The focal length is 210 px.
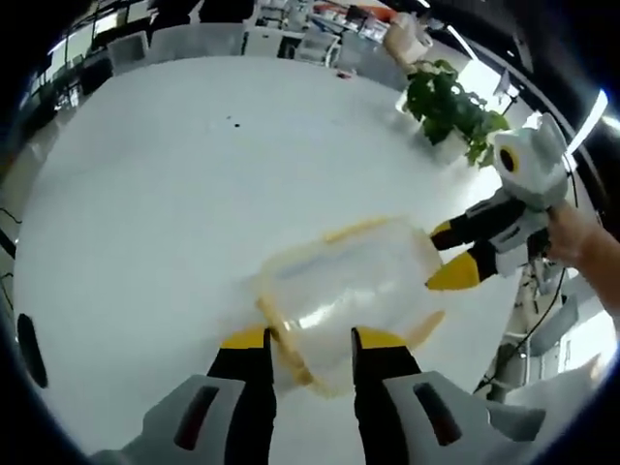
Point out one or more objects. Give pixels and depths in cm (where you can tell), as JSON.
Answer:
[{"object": "green potted plant", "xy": [448, 108], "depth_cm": 39.1}, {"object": "clear plastic food container", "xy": [349, 291]}]

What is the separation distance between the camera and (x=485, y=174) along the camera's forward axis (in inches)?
32.41

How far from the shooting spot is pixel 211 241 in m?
0.19

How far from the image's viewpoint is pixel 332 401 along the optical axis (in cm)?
15.0

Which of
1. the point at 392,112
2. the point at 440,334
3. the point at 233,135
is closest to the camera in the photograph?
the point at 440,334

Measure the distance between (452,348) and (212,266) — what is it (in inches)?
13.38

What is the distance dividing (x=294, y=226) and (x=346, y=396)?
197 mm

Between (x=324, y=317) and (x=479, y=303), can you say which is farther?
(x=479, y=303)

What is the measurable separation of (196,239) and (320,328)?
0.496 ft

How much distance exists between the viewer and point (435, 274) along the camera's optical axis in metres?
0.16

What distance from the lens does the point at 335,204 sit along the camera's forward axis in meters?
0.28

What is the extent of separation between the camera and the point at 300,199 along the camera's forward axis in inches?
10.26

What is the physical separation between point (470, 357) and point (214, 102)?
67.5cm

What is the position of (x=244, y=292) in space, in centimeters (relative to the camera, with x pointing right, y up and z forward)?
(-6.6, -5.6, 18.1)

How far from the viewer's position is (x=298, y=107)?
39.8 cm

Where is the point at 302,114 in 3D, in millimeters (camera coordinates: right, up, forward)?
(-26, 249, 383)

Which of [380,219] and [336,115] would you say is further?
[336,115]

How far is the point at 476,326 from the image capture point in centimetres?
25.7
